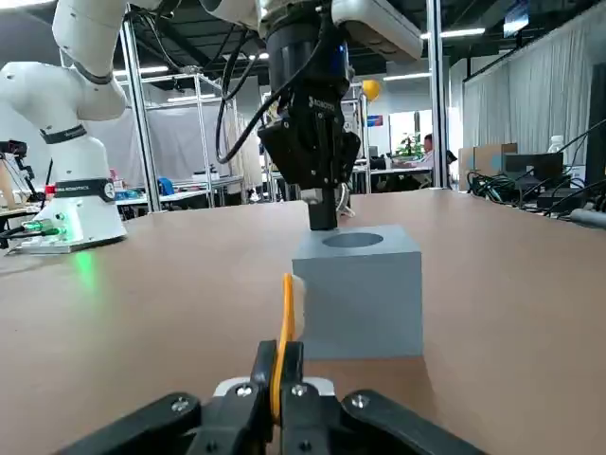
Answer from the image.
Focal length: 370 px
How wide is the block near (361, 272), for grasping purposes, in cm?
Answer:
8.0 cm
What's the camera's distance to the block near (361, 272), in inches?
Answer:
10.0 in
